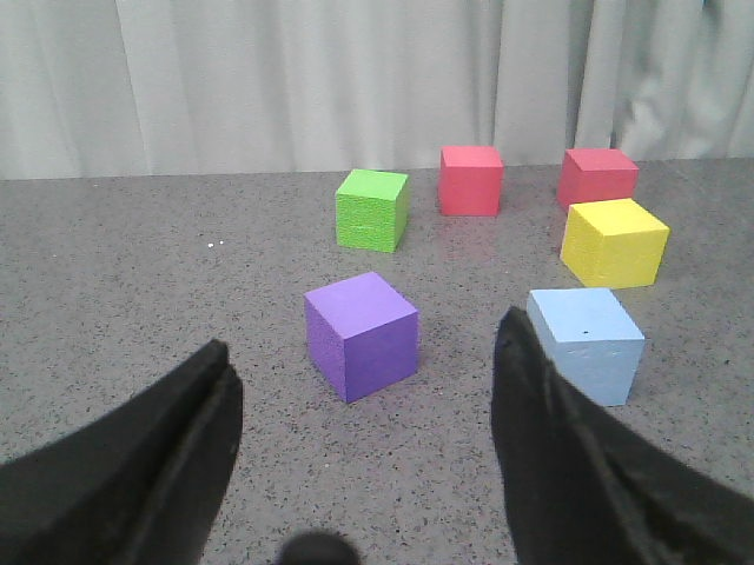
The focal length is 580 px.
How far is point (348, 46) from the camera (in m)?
0.678
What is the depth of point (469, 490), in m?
0.347
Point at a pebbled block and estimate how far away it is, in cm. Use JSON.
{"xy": [372, 199], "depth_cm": 55.1}
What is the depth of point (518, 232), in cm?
61.3
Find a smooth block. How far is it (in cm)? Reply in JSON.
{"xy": [614, 240], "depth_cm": 49.5}
